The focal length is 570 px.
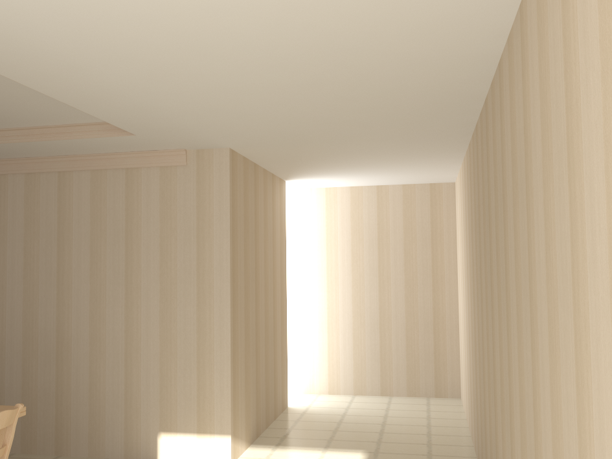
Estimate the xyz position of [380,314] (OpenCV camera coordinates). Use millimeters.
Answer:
(884, 1006, 6787)

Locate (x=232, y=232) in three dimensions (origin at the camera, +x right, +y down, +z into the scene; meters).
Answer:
(-0.59, 0.03, 4.64)

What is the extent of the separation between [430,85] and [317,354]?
177 inches

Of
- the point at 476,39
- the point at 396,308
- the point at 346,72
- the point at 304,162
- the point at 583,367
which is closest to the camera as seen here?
the point at 583,367

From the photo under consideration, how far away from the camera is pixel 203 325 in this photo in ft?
15.0

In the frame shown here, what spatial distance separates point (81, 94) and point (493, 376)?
2798mm

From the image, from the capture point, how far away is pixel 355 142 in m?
4.46

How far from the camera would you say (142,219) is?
474 cm

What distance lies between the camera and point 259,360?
528 centimetres

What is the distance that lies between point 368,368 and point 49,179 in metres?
4.04

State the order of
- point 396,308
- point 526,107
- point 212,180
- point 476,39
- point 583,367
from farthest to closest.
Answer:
point 396,308 → point 212,180 → point 476,39 → point 526,107 → point 583,367

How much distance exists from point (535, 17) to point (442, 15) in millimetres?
453

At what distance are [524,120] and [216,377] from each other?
3.26 metres

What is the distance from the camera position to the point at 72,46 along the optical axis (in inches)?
98.4

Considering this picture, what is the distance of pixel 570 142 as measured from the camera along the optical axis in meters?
1.45

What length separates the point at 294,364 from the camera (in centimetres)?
696

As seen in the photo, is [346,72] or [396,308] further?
[396,308]

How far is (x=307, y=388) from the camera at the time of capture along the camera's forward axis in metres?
6.91

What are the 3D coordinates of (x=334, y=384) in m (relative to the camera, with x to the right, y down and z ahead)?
(0.34, 1.86, 6.85)

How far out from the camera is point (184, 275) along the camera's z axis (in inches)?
182

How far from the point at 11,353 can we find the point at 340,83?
375 cm

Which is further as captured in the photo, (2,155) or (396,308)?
(396,308)

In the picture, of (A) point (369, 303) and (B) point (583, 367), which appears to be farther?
(A) point (369, 303)
